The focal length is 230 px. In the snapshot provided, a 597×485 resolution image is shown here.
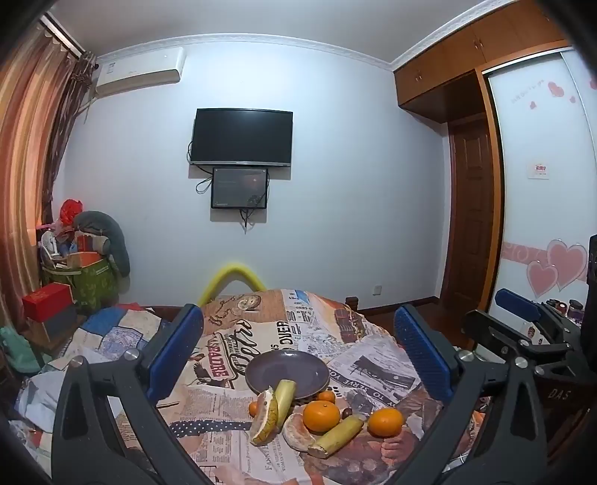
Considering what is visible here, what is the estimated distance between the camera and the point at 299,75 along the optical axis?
5.152 feet

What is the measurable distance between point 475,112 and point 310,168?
1759mm

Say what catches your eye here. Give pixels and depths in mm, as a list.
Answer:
- newspaper-print cover (209, 402): 346 mm
- large orange (321, 415): 306 mm
- pomelo slice (266, 417): 288 mm
- small dark fruit (346, 412): 339 mm
- small orange (327, 396): 376 mm
- bed (231, 335): 624 mm

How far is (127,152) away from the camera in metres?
1.33

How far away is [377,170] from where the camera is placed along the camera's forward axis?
1859mm

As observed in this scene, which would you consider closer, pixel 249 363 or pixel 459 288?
pixel 249 363

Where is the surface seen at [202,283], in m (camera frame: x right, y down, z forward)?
(-0.739, 0.322, 1.619)

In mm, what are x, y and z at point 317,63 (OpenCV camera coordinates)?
(159, -1573, 1585)

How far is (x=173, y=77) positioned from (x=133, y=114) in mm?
439

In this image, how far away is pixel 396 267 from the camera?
2059mm

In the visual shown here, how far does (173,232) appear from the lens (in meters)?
1.52

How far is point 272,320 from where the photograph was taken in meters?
0.76

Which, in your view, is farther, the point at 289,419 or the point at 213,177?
the point at 213,177

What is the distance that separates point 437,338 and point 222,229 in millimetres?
1659

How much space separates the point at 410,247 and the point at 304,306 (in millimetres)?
1610

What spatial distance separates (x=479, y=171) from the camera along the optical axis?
161.8 cm

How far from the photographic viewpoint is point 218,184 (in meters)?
1.49
